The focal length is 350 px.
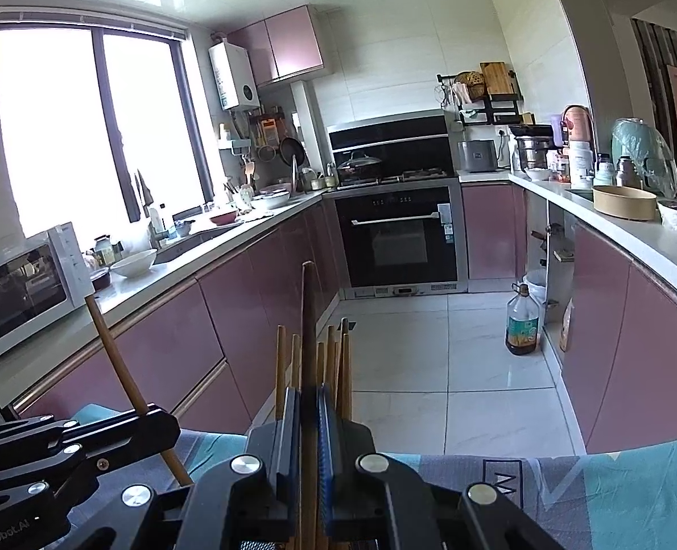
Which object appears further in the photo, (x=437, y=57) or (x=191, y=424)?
(x=437, y=57)

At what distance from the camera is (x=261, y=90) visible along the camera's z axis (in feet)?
8.172

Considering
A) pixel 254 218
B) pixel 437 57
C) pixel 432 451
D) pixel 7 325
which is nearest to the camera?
pixel 7 325

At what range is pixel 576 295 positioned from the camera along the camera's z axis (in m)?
1.053

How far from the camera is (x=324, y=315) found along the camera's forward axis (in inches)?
89.31

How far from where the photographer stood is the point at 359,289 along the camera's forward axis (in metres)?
2.510

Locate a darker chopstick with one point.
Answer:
[308, 316]

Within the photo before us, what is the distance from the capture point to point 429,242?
225.2 centimetres

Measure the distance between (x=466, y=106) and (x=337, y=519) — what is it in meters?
2.767

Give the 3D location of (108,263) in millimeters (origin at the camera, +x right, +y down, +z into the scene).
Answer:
(-980, -73, 1270)

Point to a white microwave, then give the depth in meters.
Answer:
(13,293), 0.607 meters

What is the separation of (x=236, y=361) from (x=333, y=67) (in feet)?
7.724

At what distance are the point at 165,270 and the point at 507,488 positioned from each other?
105.9 cm

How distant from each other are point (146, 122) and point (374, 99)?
1.653 metres

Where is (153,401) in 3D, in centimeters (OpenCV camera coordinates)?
(-51.2, 34.5, 82.4)

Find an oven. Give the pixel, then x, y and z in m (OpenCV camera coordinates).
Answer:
[397, 236], at (0.392, -0.260, 2.299)

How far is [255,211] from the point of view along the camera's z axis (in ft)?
6.721

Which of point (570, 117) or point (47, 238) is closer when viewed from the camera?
point (47, 238)

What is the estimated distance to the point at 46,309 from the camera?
0.692 metres

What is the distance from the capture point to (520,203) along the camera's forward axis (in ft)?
6.170
